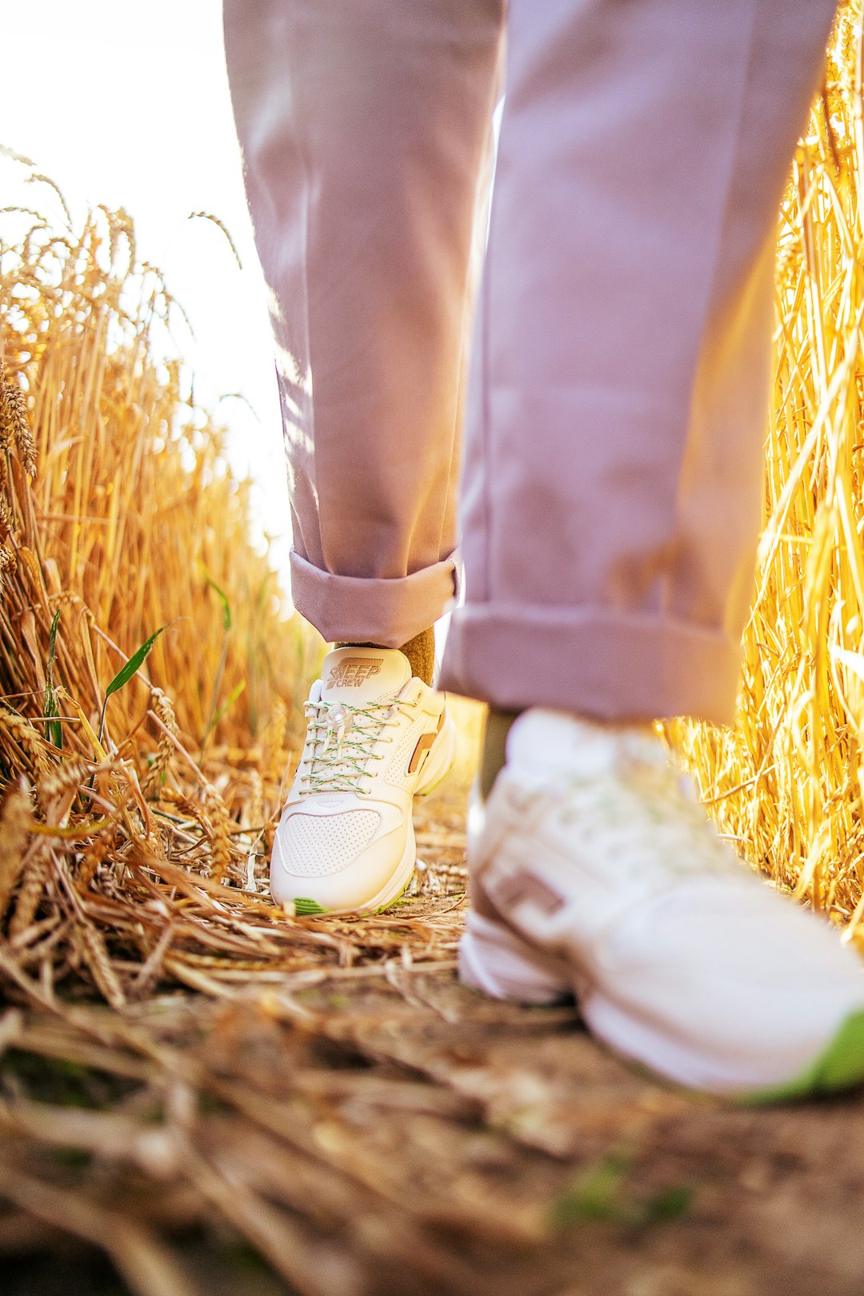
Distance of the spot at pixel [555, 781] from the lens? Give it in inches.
24.6 inches.
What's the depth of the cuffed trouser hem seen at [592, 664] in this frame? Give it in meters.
0.634 meters.
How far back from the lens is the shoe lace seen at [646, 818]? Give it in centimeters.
61.0 centimeters.
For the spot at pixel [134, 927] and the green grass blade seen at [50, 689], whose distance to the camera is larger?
The green grass blade seen at [50, 689].
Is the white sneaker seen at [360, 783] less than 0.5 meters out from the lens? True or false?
False.
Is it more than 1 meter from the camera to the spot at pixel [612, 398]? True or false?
False.
